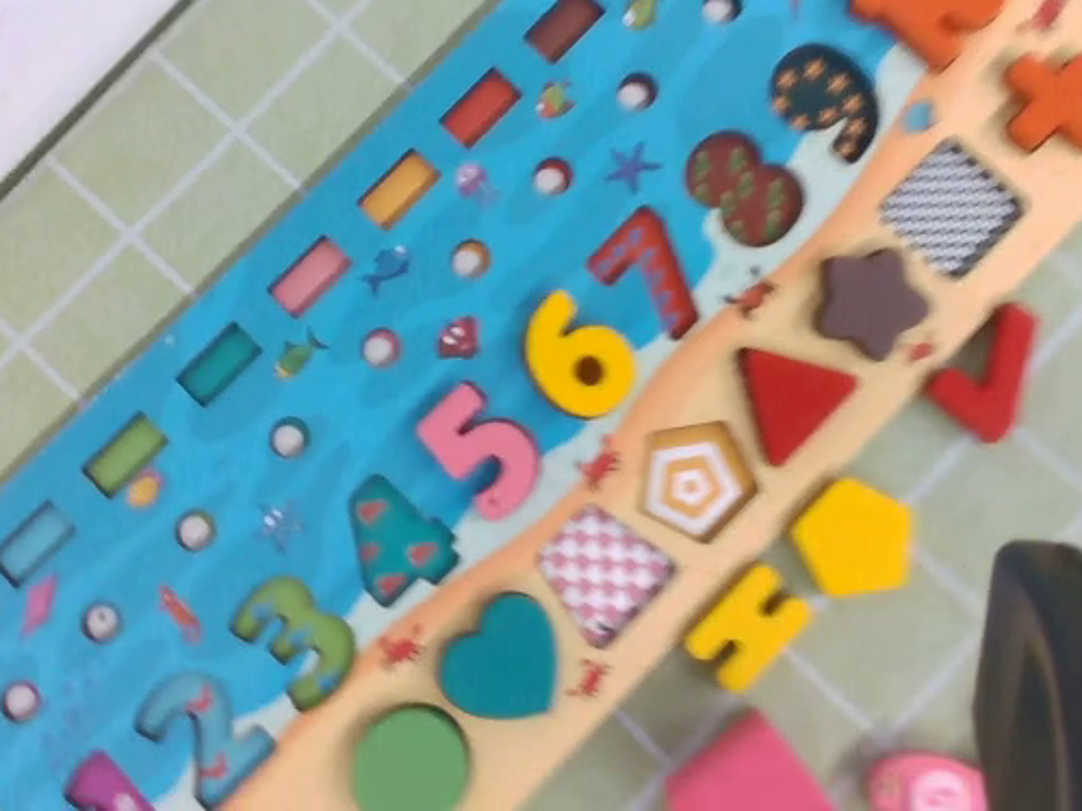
Along the viewing direction, how far away is the yellow pentagon in cm? Format: JSON
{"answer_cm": 40.4}

Determine the physical width of the yellow pentagon. (Unit: cm) Format: JSON
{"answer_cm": 3.7}

